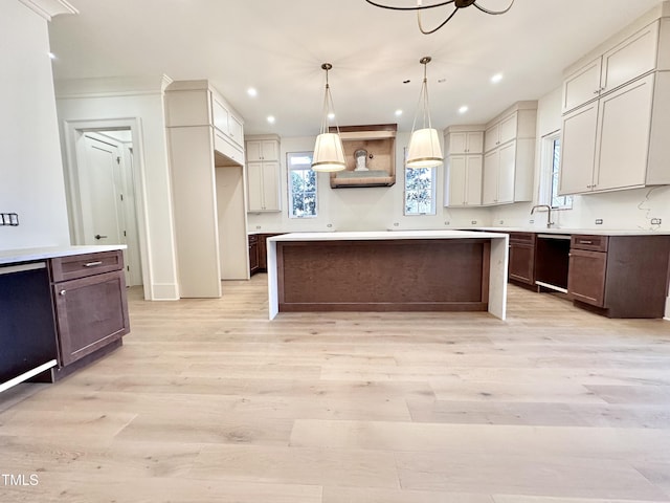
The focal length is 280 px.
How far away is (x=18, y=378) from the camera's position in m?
1.59

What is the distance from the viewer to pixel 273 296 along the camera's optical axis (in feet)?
9.97

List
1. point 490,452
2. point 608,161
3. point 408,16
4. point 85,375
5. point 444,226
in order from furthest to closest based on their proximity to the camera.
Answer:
point 444,226, point 608,161, point 408,16, point 85,375, point 490,452

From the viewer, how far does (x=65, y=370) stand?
190 cm

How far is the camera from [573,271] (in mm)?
3143

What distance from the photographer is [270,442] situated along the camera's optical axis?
128 centimetres

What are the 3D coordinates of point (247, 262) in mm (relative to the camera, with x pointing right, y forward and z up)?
(-1587, 5047, -200)

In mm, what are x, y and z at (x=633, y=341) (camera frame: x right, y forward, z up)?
(2466, 2293, -738)

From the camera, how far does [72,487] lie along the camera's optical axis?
1065mm

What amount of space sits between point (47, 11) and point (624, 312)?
5.79 m

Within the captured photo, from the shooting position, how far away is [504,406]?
4.95 feet

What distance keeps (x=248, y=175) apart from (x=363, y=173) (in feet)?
7.88

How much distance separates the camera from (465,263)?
306 cm

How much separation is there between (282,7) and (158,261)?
321 centimetres

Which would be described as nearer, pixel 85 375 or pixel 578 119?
pixel 85 375

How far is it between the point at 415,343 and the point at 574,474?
125 centimetres

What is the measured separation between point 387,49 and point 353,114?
1869 millimetres

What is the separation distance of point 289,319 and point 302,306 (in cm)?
27

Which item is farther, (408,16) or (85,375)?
(408,16)

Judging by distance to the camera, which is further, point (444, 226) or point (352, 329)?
point (444, 226)

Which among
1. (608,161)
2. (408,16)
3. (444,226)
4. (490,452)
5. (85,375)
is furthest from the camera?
(444,226)

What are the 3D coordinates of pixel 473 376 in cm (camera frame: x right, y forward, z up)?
(90, 180, -81)

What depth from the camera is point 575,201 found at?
383 centimetres
